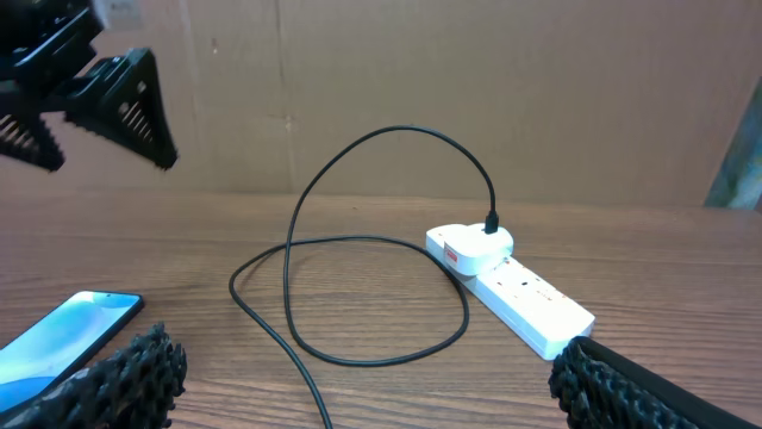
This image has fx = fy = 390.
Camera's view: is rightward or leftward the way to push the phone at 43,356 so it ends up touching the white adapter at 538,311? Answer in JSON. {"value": "rightward"}
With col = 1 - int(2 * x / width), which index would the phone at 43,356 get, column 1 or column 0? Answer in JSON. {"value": "column 1"}
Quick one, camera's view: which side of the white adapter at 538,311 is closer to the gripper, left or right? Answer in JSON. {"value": "left"}
